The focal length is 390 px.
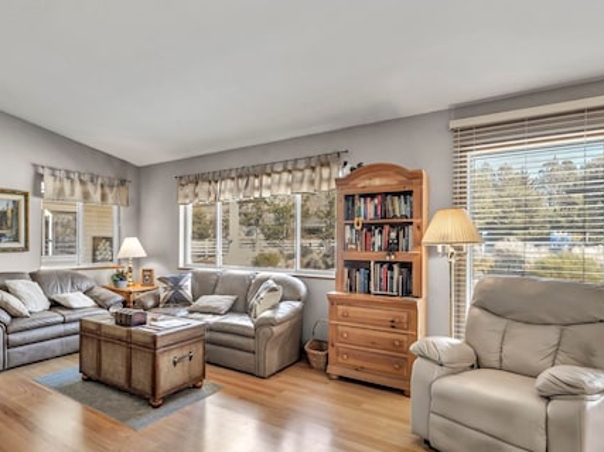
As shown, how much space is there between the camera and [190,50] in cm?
304

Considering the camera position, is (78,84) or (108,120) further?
(108,120)

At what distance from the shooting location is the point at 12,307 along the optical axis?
364cm

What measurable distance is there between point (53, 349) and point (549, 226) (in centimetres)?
487

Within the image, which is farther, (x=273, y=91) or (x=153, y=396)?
(x=273, y=91)

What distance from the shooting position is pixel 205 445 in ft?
7.79

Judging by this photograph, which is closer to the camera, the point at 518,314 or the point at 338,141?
the point at 518,314

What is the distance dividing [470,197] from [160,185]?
167 inches

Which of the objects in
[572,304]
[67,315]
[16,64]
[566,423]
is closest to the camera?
[566,423]

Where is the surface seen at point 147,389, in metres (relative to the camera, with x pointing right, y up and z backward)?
(-1.20, -1.27, -2.87)

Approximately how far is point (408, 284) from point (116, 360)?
2.64 meters

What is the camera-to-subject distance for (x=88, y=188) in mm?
5242

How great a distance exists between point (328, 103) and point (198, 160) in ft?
7.93

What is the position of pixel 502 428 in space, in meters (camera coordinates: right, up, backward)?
(1.05, -1.09, -2.22)

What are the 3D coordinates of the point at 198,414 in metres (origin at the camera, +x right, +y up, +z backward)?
(-0.78, -1.42, -2.80)

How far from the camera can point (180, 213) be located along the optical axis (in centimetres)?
564

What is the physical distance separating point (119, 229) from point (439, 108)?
4.72m

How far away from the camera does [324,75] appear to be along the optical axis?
3.35 m

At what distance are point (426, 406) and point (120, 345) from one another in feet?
7.61

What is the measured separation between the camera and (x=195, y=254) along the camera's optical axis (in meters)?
5.58

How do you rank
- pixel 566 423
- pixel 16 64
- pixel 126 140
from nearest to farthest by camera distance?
pixel 566 423 → pixel 16 64 → pixel 126 140

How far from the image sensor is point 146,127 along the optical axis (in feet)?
15.1

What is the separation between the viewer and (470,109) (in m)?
3.83
